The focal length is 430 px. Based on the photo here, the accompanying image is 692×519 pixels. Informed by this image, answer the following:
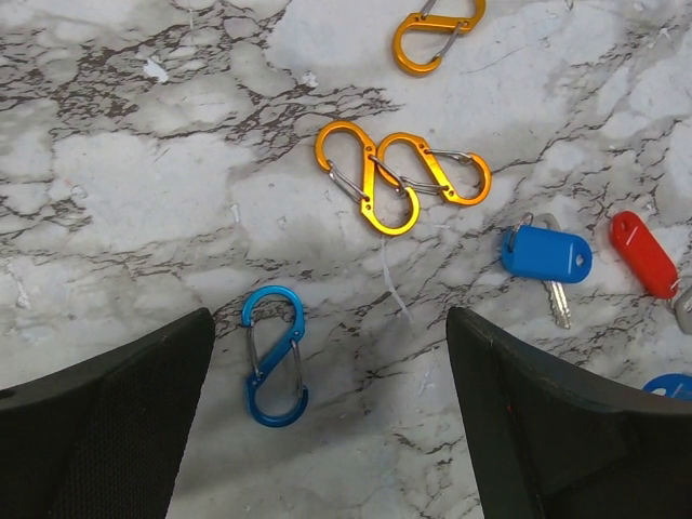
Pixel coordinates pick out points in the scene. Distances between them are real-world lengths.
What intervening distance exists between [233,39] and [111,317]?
110 millimetres

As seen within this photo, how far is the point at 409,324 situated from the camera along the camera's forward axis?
17.2 centimetres

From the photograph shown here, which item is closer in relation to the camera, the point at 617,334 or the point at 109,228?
the point at 109,228

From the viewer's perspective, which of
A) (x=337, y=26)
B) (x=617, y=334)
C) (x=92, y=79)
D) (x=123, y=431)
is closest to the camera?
(x=123, y=431)

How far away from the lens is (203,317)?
0.456 feet

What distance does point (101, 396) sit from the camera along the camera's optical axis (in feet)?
0.26

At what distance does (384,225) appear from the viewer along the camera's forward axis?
0.17 meters

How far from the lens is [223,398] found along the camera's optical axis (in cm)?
15.3

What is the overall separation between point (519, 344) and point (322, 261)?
3.20 inches

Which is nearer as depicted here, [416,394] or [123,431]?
[123,431]

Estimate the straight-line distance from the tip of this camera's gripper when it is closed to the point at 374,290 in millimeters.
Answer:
27

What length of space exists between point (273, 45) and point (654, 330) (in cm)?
21.6

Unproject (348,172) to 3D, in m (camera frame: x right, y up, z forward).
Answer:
(0.000, 0.036, 0.167)

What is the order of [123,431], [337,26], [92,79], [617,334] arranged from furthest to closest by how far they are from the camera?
[617,334]
[337,26]
[92,79]
[123,431]

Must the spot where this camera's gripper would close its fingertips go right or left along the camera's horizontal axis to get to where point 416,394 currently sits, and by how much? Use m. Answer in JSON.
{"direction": "right", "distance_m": 0.034}

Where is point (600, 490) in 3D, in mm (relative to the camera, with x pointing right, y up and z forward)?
(38, -34, 64)

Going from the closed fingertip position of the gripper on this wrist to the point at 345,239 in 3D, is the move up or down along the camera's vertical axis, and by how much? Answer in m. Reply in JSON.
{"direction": "up", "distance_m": 0.029}

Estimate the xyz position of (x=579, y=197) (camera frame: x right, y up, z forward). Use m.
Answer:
(0.106, 0.031, 0.194)

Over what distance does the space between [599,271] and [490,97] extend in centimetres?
9.5

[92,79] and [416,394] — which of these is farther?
[416,394]

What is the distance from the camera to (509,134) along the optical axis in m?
0.19

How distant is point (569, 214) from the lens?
0.632 feet

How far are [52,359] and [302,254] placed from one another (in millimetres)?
91

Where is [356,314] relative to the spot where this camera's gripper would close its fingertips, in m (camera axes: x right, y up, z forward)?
(0.010, -0.001, 0.018)

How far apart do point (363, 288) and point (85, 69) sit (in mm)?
125

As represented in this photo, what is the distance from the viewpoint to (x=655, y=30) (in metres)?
0.21

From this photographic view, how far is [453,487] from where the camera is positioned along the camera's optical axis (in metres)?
0.18
